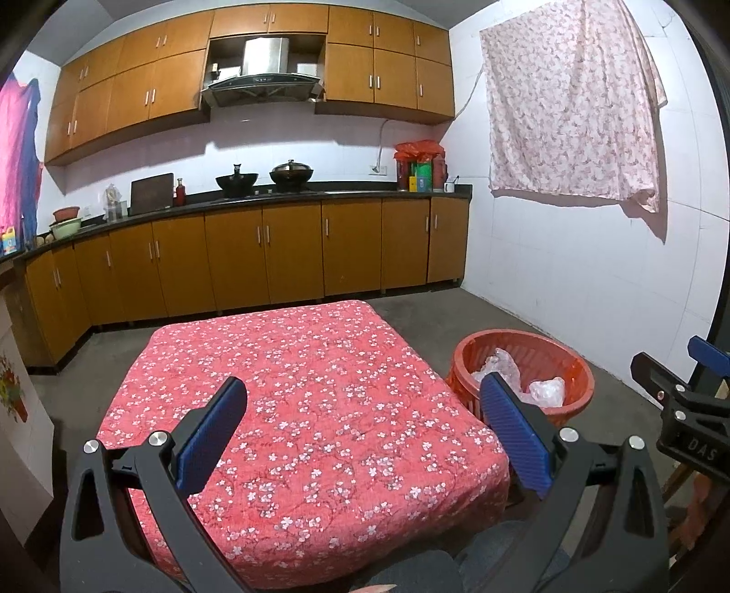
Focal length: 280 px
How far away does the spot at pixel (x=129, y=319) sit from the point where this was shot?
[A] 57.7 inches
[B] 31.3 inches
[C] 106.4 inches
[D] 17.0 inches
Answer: [A] 57.7 inches
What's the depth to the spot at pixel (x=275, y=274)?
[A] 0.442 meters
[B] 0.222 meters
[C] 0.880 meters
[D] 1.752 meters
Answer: [D] 1.752 meters
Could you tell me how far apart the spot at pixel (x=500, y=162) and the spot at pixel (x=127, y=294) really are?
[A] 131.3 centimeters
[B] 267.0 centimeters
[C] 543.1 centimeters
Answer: [B] 267.0 centimeters
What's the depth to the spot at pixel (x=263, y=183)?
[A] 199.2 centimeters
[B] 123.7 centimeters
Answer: [A] 199.2 centimeters
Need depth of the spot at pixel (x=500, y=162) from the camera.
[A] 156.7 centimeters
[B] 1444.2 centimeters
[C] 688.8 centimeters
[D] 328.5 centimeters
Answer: [A] 156.7 centimeters
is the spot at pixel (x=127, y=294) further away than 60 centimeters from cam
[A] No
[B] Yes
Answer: [B] Yes
